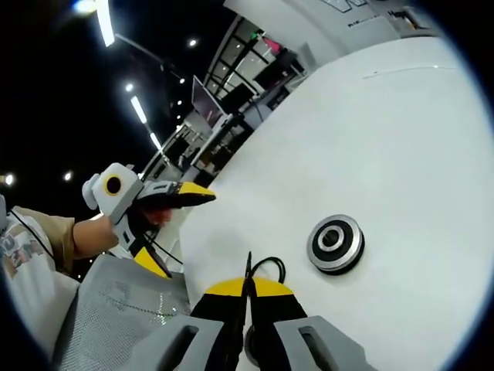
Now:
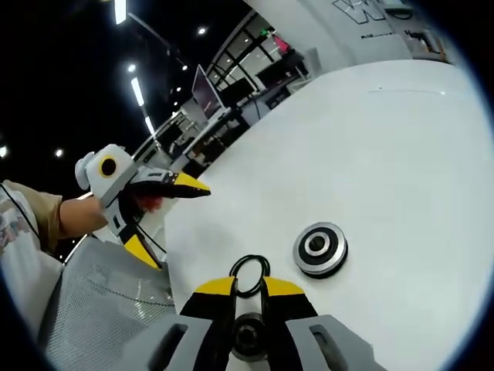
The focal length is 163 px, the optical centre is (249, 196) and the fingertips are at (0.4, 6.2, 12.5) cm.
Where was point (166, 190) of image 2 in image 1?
[172, 201]
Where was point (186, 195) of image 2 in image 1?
[192, 203]
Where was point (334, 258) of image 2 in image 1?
[350, 251]
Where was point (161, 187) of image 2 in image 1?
[167, 198]
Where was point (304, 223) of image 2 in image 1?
[316, 219]
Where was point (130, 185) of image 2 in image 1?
[138, 200]
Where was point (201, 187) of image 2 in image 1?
[205, 192]
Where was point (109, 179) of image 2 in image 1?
[116, 197]
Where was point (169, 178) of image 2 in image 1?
[174, 188]
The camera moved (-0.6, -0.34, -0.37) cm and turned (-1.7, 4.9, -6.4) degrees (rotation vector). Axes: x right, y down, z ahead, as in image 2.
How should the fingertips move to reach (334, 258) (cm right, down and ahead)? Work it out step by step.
In image 1: (350, 251)
Lens distortion: too large to triangulate
Depth by eye: about 9.6 cm
Right of the camera: about 5.9 cm
Down from the camera: about 4.3 cm
Offset = (right, down, depth) - fingertips = (5.9, 4.3, 9.6) - (0.4, 6.2, 12.5) = (5.5, -1.9, -2.9) cm
Is that point where the fingertips would close? no
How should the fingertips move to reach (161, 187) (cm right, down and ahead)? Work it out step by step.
In image 1: (167, 198)
Lens distortion: too large to triangulate
Depth by eye: about 18.9 cm
Right of the camera: about -11.2 cm
Down from the camera: about -1.1 cm
Offset = (right, down, depth) - fingertips = (-11.2, -1.1, 18.9) - (0.4, 6.2, 12.5) = (-11.6, -7.3, 6.4) cm
Is that point where the fingertips would close? no
